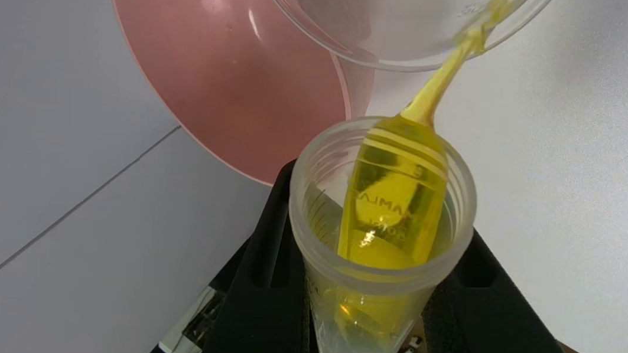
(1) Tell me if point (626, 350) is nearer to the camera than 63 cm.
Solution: Yes.
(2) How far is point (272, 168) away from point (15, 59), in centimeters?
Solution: approx 17.1 cm
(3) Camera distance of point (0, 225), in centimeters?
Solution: It's about 28.5 cm away.
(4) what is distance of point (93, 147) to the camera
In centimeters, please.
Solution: Maybe 32.4 cm.
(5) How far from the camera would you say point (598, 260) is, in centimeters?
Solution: About 23.3 cm from the camera.
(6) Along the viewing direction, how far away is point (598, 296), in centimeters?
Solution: About 25.3 cm from the camera.
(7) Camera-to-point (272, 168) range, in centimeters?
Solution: Somewhere near 24.4 cm.
